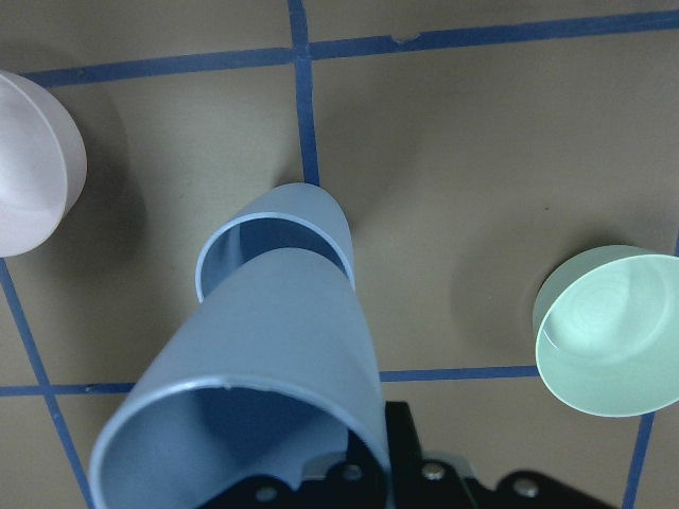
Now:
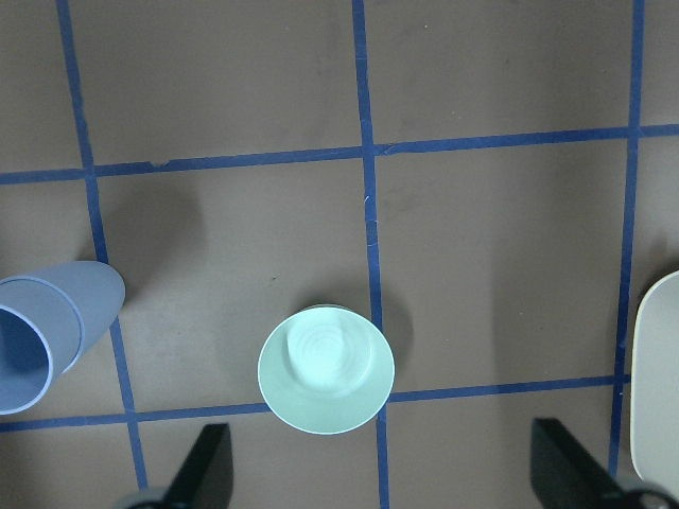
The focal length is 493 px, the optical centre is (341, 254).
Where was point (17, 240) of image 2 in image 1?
[198, 153]
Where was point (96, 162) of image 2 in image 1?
[311, 38]
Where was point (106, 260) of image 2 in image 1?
[317, 182]
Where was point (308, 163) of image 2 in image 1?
[628, 36]
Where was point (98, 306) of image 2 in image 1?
[351, 252]
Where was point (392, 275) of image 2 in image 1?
out of view
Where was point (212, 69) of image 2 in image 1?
out of view
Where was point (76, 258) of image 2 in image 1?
[277, 179]
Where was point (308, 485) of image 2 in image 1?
[543, 461]
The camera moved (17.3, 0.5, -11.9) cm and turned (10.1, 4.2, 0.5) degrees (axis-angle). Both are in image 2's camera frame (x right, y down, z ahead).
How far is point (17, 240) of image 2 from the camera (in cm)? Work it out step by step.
Match in image 1: (198, 153)
Lens distortion: small
With the camera's turn undone = (198, 153) rotated by (-10.1, -4.2, -0.5) degrees = (161, 241)
Shift in x = 161 - 17 = 144 px
Pixels from centre = 161 - 341 = -180 px
Depth = (focal length * move right - pixels from centre * move ahead) / shift = (493 * 17.3 - (-180) * (-11.9)) / 144 = (8528.9 - 2142) / 144 = 6386.9 / 144 = 44.4 cm
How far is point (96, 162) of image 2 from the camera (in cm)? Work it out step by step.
Match in image 1: (311, 38)
Lens distortion: small
With the camera's turn undone = (311, 38) rotated by (-10.1, -4.2, -0.5) degrees = (276, 134)
Shift in x = 276 - 96 = 180 px
Pixels from centre = 276 - 341 = -65 px
Depth = (focal length * move right - pixels from centre * move ahead) / shift = (493 * 17.3 - (-65) * (-11.9)) / 180 = (8528.9 - 773.5) / 180 = 7755.4 / 180 = 43.1 cm
